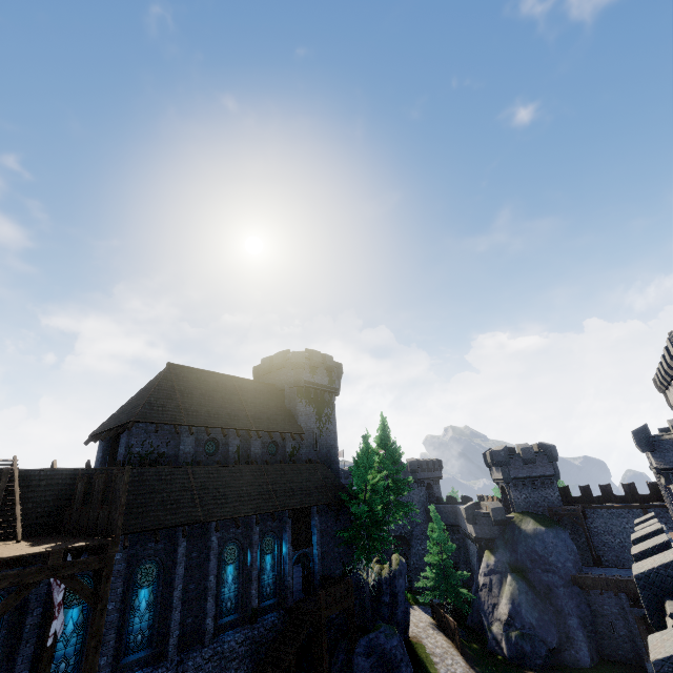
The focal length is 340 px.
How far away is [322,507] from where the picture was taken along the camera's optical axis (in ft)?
91.4

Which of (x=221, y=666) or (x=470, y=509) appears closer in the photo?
(x=221, y=666)

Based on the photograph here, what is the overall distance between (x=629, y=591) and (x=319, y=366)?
33.1 m

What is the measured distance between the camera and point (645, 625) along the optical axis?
29453 millimetres

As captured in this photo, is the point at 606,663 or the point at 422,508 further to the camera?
the point at 422,508

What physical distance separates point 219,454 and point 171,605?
31.1ft

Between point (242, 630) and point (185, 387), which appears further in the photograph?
point (185, 387)

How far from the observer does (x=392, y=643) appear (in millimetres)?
22141

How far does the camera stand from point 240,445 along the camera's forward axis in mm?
27062

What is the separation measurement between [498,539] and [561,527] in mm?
6212

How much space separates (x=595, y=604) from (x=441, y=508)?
22.9 metres

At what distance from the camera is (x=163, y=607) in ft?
56.6

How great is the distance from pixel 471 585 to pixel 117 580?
45.7 meters

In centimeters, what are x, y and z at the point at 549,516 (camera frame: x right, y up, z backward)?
(2320, -1965, -3666)

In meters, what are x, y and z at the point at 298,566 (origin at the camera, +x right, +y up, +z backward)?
(-3.83, -22.94, -33.59)

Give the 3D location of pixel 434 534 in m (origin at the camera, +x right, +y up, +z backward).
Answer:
(10.84, -21.85, -37.09)

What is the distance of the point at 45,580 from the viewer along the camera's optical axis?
46.0 feet

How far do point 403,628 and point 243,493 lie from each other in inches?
759

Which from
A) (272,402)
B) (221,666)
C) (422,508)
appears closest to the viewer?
(221,666)

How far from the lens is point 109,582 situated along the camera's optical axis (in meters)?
10.5

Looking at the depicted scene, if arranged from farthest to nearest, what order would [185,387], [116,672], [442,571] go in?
[442,571] > [185,387] > [116,672]

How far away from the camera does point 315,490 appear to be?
28016mm

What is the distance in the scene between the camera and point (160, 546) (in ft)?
59.0
